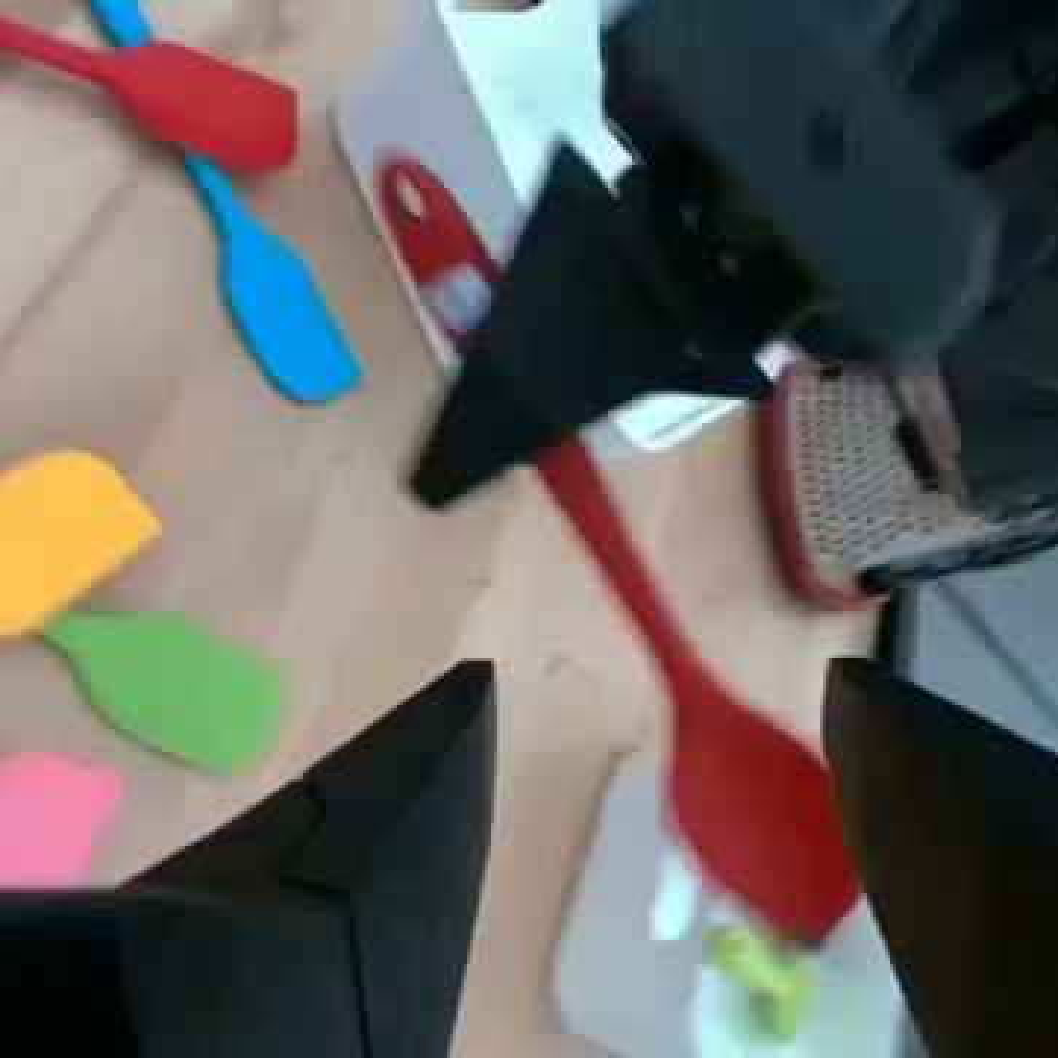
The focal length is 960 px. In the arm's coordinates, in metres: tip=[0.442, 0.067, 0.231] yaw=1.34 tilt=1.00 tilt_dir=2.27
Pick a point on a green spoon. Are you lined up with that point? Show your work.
Green spoon: at (171, 686)
Going straight down, the gripper lands at: (62, 821)
Error right in the image ≈ 0.029 m
Error up in the image ≈ 0.045 m
Image right, in the arm's axes = (cos(yaw), sin(yaw)) = (cos(1.34), sin(1.34)) = (0.229, 0.973)
Image up, in the arm's axes = (-sin(yaw), cos(yaw)) = (-0.973, 0.229)
Move = error right * image right + error up * image up = 0.029 * (0.229, 0.973) + 0.045 * (-0.973, 0.229) = (-0.037, 0.039) m
New position = tip + move = (0.442, 0.067) + (-0.037, 0.039) = (0.405, 0.106) m
Distance to move = sqrt((-0.037)^2 + 0.039^2) = 0.054 m
Lined up (within 0.02 m)? 0.054 >= 0.02, so no
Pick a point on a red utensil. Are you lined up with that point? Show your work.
Red utensil: at (224, 113)
Going straight down, the gripper lands at: (62, 821)
Error right in the image ≈ 0.004 m
Error up in the image ≈ 0.245 m
Image right, in the arm's axes = (cos(yaw), sin(yaw)) = (cos(1.34), sin(1.34)) = (0.229, 0.973)
Image up, in the arm's axes = (-sin(yaw), cos(yaw)) = (-0.973, 0.229)
Move = error right * image right + error up * image up = 0.004 * (0.229, 0.973) + 0.245 * (-0.973, 0.229) = (-0.237, 0.060) m
New position = tip + move = (0.442, 0.067) + (-0.237, 0.060) = (0.205, 0.127) m
Distance to move = sqrt((-0.237)^2 + 0.060^2) = 0.244 m
Lined up (within 0.02 m)? 0.244 >= 0.02, so no
